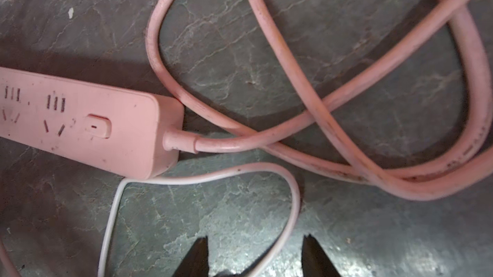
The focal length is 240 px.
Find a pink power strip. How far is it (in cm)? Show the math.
Location: (99, 125)
Edge pixels: (48, 151), (62, 78)
Apparent size = sqrt((62 - 48)**2 + (151 - 78)**2) = 74 px
Real size ~ 4.3 cm
Distance from the camera = focal length * real size / apparent size = 240 * 4.3 / 74 = 13.9 cm
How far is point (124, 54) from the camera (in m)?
0.162
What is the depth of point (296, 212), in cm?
12.6
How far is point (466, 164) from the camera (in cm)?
9.6
